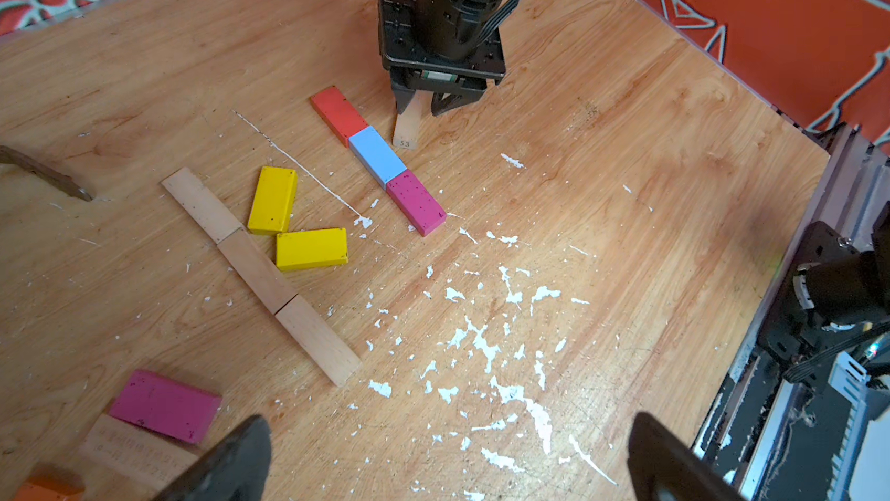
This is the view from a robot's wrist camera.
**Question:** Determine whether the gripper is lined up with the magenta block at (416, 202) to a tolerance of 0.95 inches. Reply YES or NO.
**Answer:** NO.

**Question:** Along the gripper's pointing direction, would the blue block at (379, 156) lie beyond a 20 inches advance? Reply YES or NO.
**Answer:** NO.

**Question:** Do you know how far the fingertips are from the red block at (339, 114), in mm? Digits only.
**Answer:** 334

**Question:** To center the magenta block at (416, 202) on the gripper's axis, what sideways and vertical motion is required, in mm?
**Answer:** left 31, then down 43

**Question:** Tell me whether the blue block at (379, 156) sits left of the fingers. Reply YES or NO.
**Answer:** YES.

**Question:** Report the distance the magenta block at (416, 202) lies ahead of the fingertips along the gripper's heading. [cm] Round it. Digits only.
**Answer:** 25

